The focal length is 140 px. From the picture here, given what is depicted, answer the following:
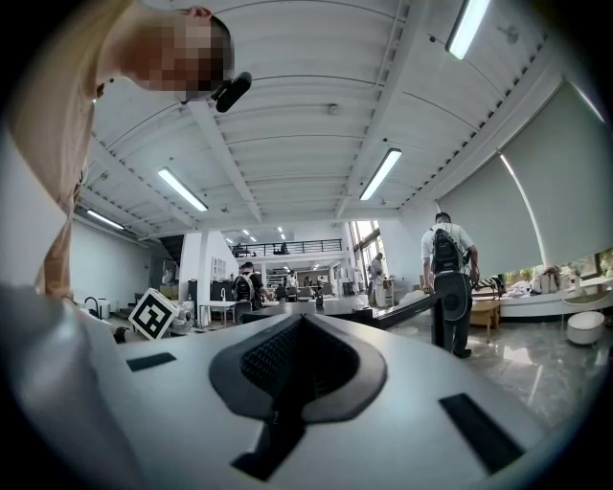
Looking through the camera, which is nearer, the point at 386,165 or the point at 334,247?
the point at 386,165

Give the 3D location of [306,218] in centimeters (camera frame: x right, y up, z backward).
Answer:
(7.6, 75.4, -366.6)

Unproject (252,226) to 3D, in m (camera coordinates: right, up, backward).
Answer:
(-1.328, 0.560, -3.591)

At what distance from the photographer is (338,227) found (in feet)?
14.70

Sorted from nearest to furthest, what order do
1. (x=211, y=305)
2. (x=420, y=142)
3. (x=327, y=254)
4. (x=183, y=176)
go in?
(x=420, y=142) → (x=183, y=176) → (x=211, y=305) → (x=327, y=254)

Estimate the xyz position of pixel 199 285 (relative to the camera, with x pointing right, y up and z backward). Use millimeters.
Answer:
(-2643, -955, -3160)

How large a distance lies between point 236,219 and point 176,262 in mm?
3009

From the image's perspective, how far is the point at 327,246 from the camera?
4332mm

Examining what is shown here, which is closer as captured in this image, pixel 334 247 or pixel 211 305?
pixel 211 305

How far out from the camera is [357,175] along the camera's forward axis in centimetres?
233.0

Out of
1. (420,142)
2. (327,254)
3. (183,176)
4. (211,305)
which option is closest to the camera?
(420,142)

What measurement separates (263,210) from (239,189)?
1169 millimetres

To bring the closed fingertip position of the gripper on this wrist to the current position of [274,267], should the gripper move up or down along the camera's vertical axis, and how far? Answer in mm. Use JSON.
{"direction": "down", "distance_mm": 551}

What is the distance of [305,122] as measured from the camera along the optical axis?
147.7cm

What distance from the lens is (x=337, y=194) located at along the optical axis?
10.029ft

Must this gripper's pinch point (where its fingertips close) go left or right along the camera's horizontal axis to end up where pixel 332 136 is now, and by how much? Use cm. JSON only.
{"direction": "right", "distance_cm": 40.6}

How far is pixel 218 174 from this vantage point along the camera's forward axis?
2.18m

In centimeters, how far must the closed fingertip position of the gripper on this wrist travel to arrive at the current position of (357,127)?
232.5

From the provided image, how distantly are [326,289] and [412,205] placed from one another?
10.813 feet

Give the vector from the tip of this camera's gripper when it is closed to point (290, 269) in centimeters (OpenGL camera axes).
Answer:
(-40.7, -61.4, -435.8)

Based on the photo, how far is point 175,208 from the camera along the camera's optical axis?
9.174 feet

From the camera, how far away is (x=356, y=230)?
4.77m

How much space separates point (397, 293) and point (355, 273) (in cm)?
144.2

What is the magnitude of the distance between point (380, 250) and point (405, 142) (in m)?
3.42

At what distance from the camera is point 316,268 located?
14.734 ft

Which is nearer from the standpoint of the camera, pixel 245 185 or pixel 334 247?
pixel 245 185

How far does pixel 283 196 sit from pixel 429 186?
3369mm
